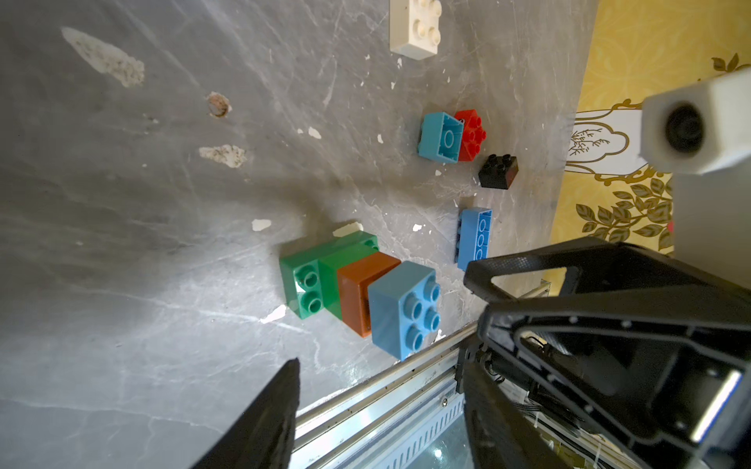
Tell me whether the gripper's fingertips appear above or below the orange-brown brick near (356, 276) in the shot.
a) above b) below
b)
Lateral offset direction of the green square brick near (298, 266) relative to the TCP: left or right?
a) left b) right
a)
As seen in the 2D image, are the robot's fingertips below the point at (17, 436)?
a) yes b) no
b)
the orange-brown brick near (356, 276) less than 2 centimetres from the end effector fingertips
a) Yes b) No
b)
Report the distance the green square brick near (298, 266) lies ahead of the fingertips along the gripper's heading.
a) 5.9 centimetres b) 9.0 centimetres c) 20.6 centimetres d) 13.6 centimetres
a)
